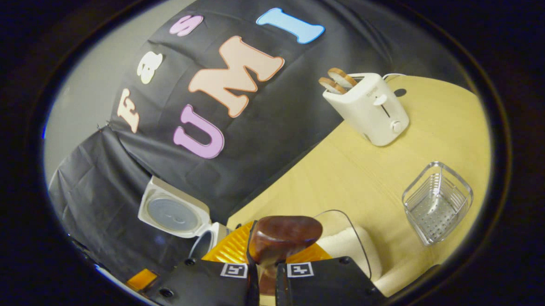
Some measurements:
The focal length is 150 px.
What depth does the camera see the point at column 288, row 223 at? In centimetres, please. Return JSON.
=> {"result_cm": 6.8}
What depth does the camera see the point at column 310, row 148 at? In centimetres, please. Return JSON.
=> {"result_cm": 66.2}
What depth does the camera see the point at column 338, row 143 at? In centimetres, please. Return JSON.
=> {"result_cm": 48.2}
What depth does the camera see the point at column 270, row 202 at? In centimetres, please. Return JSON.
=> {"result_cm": 55.9}
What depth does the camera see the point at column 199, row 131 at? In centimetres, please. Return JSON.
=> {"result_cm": 66.3}
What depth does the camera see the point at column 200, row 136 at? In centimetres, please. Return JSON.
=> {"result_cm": 67.3}
